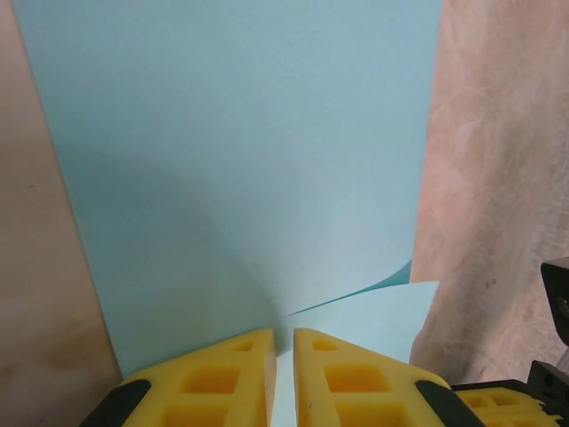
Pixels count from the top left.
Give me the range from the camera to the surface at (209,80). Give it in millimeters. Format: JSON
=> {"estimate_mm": 67}
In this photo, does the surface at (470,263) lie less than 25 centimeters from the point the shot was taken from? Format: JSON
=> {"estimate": true}
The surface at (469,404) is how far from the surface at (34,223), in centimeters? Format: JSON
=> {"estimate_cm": 17.1}
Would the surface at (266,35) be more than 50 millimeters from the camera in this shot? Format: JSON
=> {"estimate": true}
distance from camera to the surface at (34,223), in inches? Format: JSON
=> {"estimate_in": 2.1}
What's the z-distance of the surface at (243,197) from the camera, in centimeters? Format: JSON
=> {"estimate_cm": 7.8}
